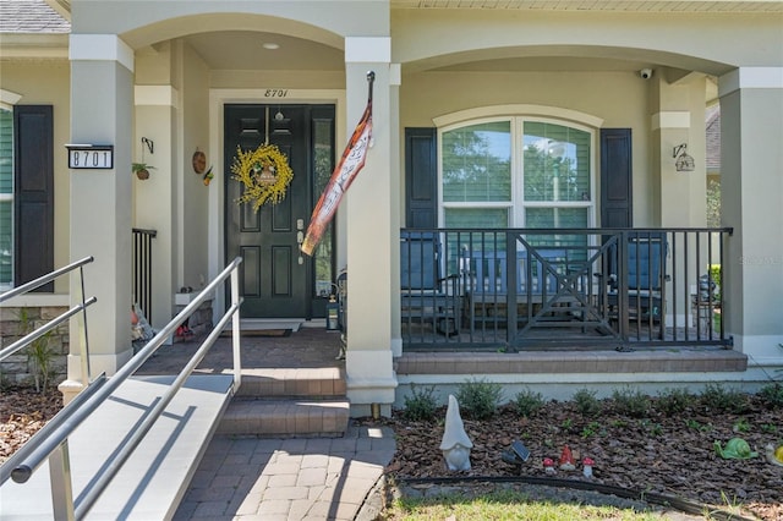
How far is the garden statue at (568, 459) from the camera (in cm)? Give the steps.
Opposite edges: (566, 444), (567, 471)
Physical size ~ 15.1 cm
Apparent size = sqrt((567 - 566)**2 + (471 - 444)**2) = 27 px
Focal length ~ 550 px
Distance from the camera = focal length * physical size / apparent size = 550 * 15.1 / 27 = 307.6 cm
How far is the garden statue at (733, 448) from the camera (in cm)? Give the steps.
Opposite edges: (716, 452), (757, 452)
Physical size ~ 24.4 cm
Apparent size = 757 - 716 = 41 px
Distance from the camera = focal length * physical size / apparent size = 550 * 24.4 / 41 = 327.3 cm
